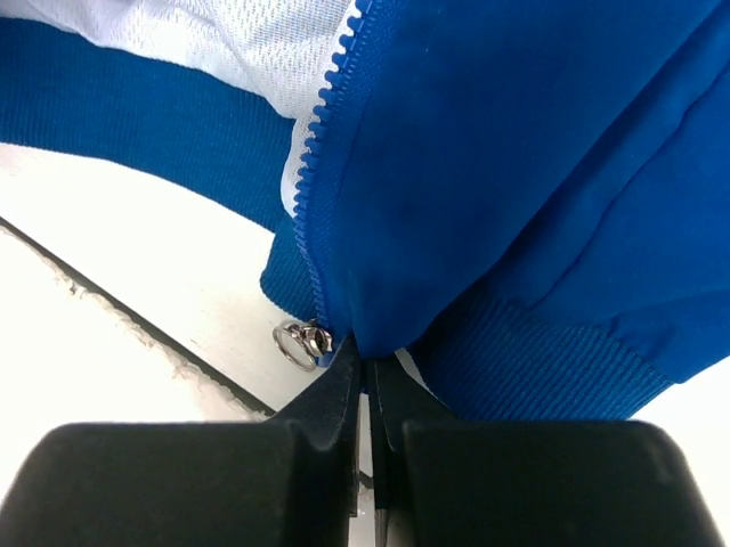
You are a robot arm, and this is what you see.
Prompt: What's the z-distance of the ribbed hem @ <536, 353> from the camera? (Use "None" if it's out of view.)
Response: 121mm

